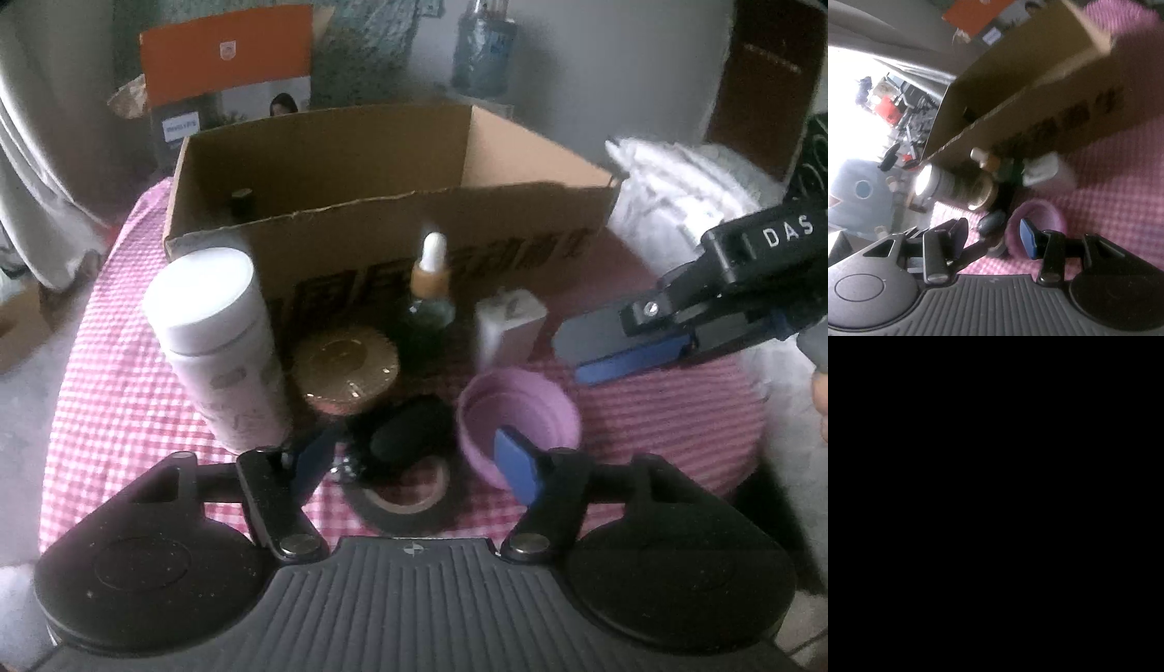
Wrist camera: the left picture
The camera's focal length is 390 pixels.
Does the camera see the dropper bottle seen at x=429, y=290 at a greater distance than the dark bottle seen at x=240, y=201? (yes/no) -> No
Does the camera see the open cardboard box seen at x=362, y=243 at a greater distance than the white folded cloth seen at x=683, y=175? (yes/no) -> No
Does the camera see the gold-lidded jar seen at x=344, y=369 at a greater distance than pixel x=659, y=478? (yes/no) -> Yes
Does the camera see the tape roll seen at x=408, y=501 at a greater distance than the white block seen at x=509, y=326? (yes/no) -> No
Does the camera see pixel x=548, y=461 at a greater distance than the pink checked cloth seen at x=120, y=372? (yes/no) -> No
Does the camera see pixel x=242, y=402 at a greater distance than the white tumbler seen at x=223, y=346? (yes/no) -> Yes
